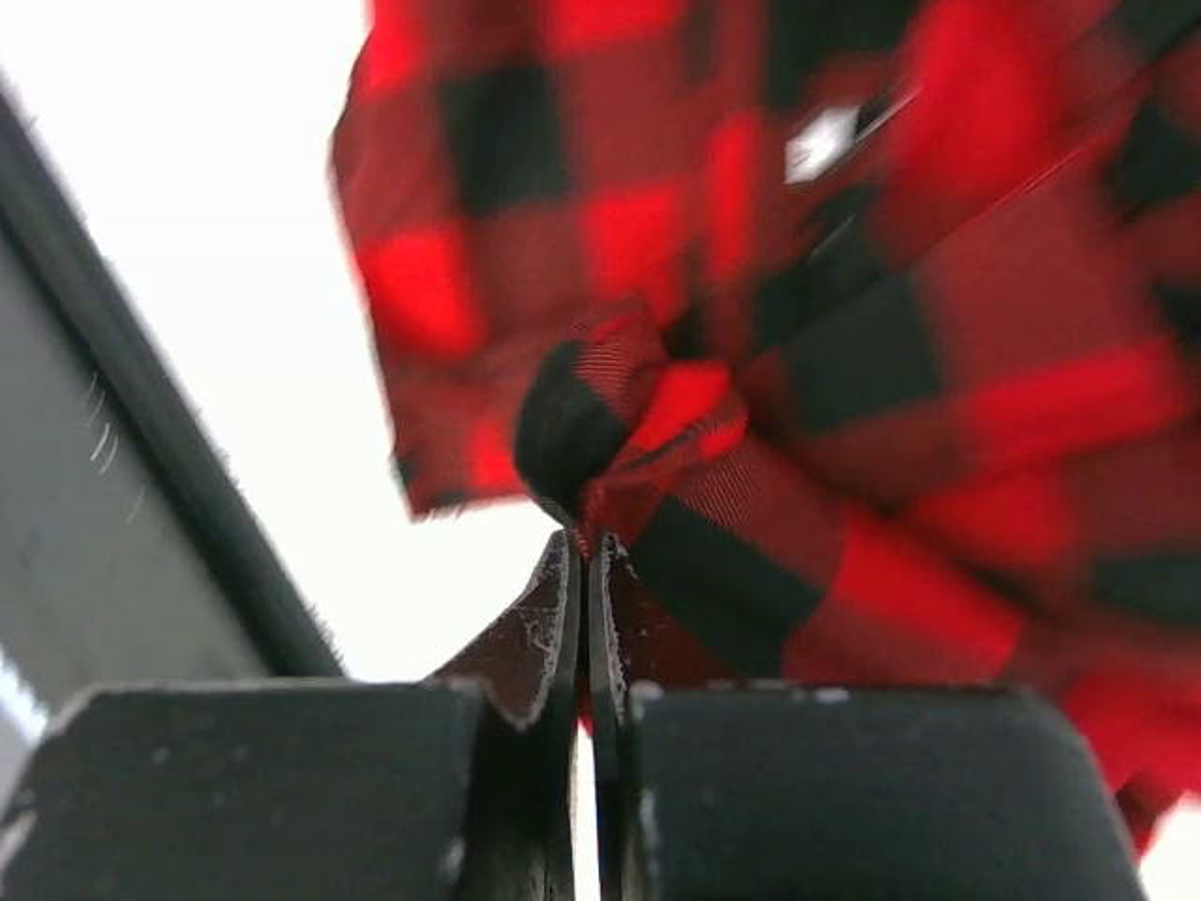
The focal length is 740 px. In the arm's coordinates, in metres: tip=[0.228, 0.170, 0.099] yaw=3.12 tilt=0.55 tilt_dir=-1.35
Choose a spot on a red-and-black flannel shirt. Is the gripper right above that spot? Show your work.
Red-and-black flannel shirt: pixel (873, 404)
Where the gripper would land: (630, 424)
Offset right in the image ≈ 0.062 m
Offset up in the image ≈ 0.023 m
Image right, in the arm's axes = (cos(yaw), sin(yaw)) = (cos(3.12), sin(3.12)) = (-1.000, 0.022)
Image up, in the arm's axes = (-sin(yaw), cos(yaw)) = (-0.022, -1.000)
Move = offset right × image right + offset up × image up = 0.062 × (-1.000, 0.022) + 0.023 × (-0.022, -1.000) = (-0.063, -0.022) m
New position = tip + move = (0.228, 0.170) + (-0.063, -0.022) = (0.165, 0.148) m
Distance to move = √((-0.063)² + (-0.022)²) = 0.067 m
Lined up (within 0.02 m)? 0.067 ≥ 0.02, so no
